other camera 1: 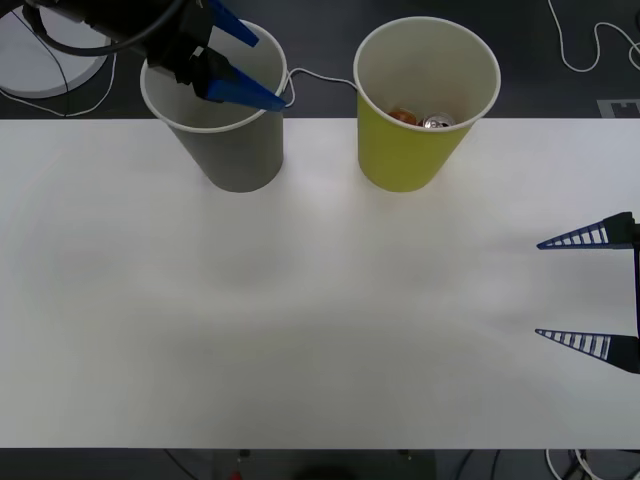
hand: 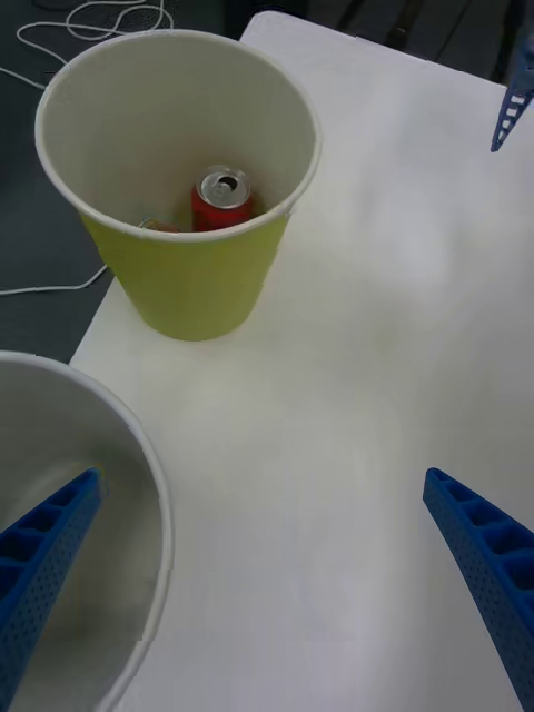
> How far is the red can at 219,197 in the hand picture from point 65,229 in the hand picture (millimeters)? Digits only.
1209
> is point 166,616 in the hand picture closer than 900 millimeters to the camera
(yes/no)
Yes
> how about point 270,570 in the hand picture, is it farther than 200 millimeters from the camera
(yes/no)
Yes
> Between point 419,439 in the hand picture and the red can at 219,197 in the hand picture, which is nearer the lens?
red can at 219,197 in the hand picture
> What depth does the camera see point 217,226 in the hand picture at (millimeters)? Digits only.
422
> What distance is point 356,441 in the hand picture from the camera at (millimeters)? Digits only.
495
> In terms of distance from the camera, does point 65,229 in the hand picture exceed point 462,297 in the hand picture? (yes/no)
Yes
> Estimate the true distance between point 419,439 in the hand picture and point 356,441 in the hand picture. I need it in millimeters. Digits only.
77
